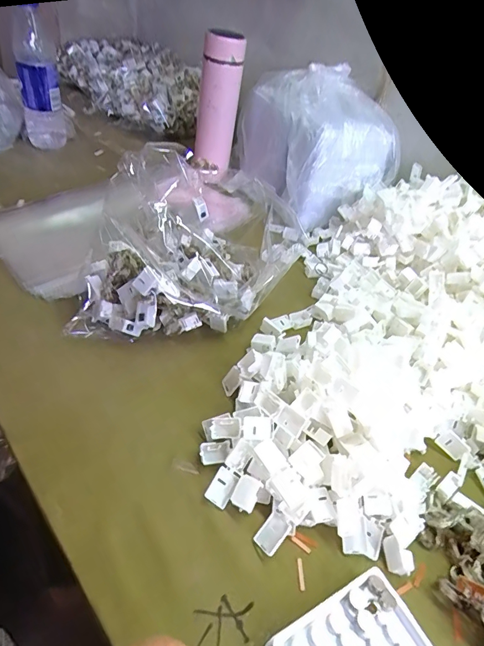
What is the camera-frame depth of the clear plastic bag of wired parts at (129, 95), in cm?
91.1
